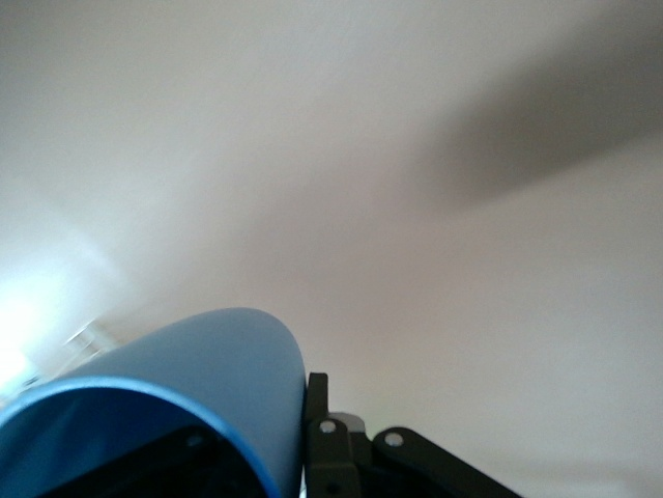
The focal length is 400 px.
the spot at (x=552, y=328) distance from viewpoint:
0.371 m
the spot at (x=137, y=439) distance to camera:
0.153 m
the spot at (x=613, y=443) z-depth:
0.436 m
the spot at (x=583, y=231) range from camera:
0.304 m
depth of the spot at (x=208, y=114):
0.365 m
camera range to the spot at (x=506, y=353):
0.412 m
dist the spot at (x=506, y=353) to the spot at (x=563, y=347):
0.054 m
